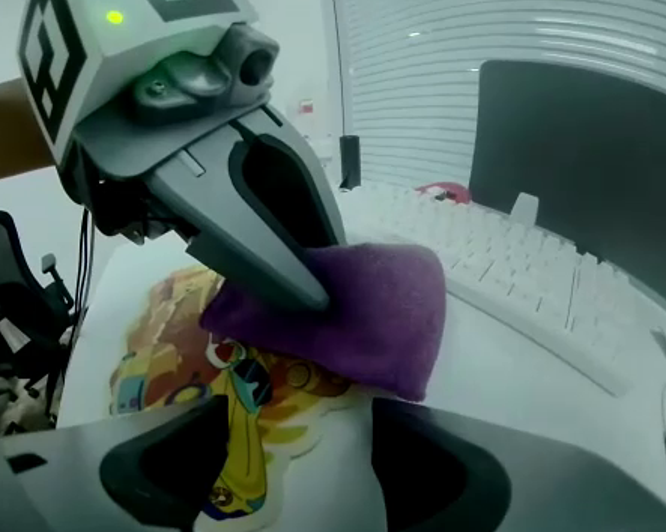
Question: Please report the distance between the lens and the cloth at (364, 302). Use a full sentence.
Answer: Looking through the camera, the cloth at (364, 302) is about 12.2 cm away.

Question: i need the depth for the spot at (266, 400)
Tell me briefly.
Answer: The depth of the spot at (266, 400) is 10.5 cm.

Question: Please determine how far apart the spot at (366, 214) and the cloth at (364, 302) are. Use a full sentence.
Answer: The actual distance between the spot at (366, 214) and the cloth at (364, 302) is close to 16.9 cm.

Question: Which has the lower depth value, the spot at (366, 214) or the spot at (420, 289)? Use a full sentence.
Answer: The spot at (366, 214) and the spot at (420, 289) differ in depth, and the closer of them is the spot at (420, 289).

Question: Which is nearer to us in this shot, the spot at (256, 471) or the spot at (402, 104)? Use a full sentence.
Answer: Of the spot at (256, 471) and the spot at (402, 104), the one in front from the camera's view is the spot at (256, 471).

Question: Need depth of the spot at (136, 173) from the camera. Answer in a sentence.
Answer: The distance from the camera to the spot at (136, 173) comes out to 6.7 cm.

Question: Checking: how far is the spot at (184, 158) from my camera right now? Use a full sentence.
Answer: The photo places the spot at (184, 158) at a depth of 8.6 cm.

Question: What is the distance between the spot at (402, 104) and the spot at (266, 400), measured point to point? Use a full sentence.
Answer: The spot at (402, 104) and the spot at (266, 400) sit about 60.9 cm from each other.

